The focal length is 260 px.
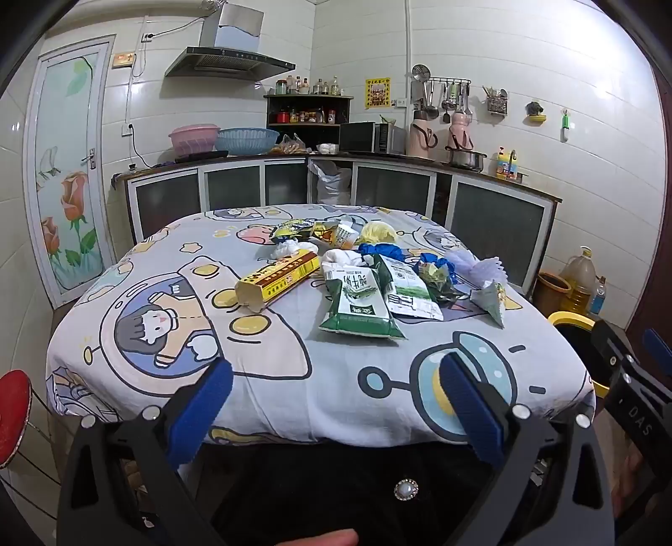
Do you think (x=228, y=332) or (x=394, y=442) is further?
(x=228, y=332)

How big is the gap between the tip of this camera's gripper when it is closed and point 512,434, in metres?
0.09

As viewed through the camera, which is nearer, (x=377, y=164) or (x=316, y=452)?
(x=316, y=452)

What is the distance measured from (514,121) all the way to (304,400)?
84.21 inches

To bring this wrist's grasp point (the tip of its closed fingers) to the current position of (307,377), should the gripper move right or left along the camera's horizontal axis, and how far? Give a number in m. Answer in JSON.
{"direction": "left", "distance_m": 0.026}

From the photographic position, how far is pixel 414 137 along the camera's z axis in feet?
5.35

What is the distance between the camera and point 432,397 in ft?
0.68

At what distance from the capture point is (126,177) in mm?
922

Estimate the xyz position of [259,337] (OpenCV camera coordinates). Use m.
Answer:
(-0.080, 0.054, 0.258)

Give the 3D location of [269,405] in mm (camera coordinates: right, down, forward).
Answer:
(-57, 101, 196)

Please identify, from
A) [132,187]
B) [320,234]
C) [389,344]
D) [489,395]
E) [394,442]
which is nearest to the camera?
[489,395]

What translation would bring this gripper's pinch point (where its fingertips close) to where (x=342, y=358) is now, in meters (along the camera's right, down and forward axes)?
(0.006, 0.034, 0.109)

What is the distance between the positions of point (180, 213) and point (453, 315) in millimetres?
1537

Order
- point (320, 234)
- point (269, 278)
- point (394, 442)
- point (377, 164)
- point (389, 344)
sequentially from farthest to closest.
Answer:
point (377, 164) → point (320, 234) → point (269, 278) → point (389, 344) → point (394, 442)

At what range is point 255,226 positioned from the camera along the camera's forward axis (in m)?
0.64

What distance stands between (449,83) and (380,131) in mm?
761

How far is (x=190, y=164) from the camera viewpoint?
3.953 feet

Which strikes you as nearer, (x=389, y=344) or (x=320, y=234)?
(x=389, y=344)

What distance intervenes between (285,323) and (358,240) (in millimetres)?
318

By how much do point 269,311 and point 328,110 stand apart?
8.366 ft

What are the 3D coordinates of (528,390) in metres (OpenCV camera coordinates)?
(0.212, 0.116, 0.209)

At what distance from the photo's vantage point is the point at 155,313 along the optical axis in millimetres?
281

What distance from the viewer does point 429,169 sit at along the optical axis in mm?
1378

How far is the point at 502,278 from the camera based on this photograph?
37.2 centimetres

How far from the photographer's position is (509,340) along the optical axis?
10.63 inches

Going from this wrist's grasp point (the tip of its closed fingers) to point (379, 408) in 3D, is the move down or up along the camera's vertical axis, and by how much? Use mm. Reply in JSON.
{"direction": "down", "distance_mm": 70}

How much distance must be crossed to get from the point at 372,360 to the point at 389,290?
0.11 metres
